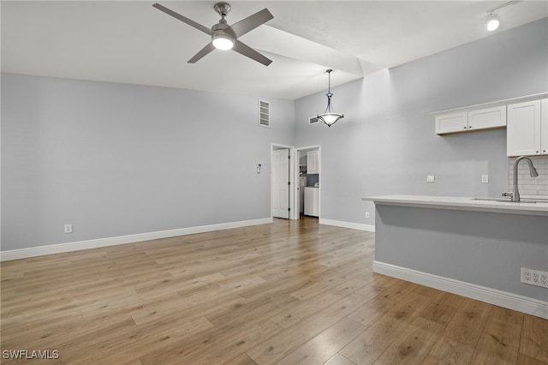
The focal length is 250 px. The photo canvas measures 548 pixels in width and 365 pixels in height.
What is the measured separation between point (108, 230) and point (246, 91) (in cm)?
413

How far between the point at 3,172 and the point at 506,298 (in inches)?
260

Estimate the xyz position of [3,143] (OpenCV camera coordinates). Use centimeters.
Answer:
(-417, -60, 387)

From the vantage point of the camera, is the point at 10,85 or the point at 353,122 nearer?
the point at 10,85

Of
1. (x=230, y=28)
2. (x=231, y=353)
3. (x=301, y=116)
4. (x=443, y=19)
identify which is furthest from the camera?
(x=301, y=116)

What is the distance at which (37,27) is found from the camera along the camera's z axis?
9.87 ft

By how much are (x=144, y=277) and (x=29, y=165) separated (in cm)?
287

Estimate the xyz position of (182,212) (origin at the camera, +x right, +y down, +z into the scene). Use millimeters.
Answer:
(-1982, 642, 5453)

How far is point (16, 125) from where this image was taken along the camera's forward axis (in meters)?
3.95

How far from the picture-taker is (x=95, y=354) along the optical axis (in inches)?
68.4

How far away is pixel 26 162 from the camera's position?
13.2 feet

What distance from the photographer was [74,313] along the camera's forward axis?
7.55ft

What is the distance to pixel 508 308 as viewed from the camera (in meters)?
2.26

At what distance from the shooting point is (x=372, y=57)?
183 inches

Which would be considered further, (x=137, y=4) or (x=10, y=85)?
(x=10, y=85)

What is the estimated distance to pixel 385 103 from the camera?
210 inches

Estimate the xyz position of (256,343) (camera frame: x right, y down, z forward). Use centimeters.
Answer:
(-13, 118, 184)

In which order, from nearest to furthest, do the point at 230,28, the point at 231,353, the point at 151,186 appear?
the point at 231,353 → the point at 230,28 → the point at 151,186

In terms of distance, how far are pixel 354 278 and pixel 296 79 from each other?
430 centimetres

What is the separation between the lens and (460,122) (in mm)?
4090

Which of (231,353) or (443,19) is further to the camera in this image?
(443,19)

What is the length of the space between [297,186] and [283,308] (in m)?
5.22

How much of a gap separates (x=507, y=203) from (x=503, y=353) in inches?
51.9
